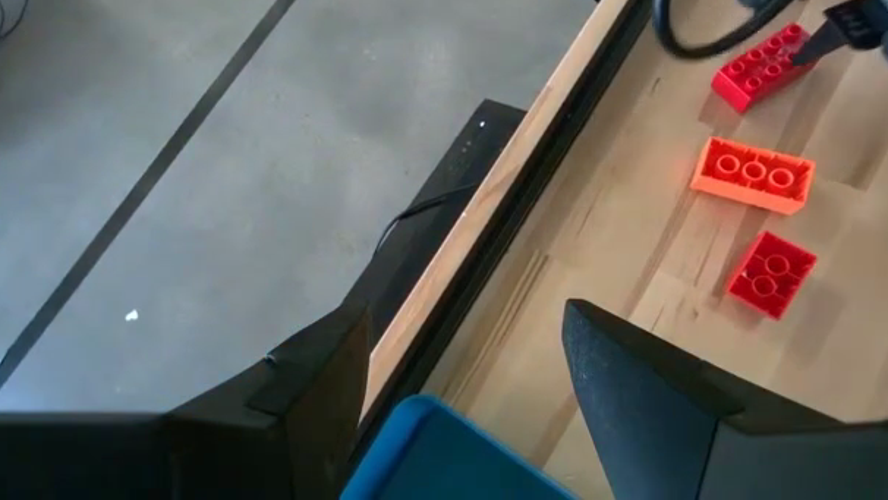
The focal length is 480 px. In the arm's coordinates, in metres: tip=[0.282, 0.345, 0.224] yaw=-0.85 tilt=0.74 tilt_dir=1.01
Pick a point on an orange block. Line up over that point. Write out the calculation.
Orange block: pixel (749, 175)
Going straight down, the gripper lands at: (535, 382)
Error right in the image ≈ 0.154 m
Error up in the image ≈ 0.131 m
Image right, in the arm's axes = (cos(yaw), sin(yaw)) = (cos(-0.85), sin(-0.85)) = (0.660, -0.751)
Image up, in the arm's axes = (-sin(yaw), cos(yaw)) = (0.751, 0.660)
Move = error right × image right + error up × image up = 0.154 × (0.660, -0.751) + 0.131 × (0.751, 0.660) = (0.200, -0.029) m
Target = tip + move = (0.282, 0.345) + (0.200, -0.029) = (0.482, 0.316) m
Distance to move = √(0.200² + (-0.029)²) = 0.202 m
Lined up before moving (within 0.02 m)? 0.202 ≥ 0.02, so no
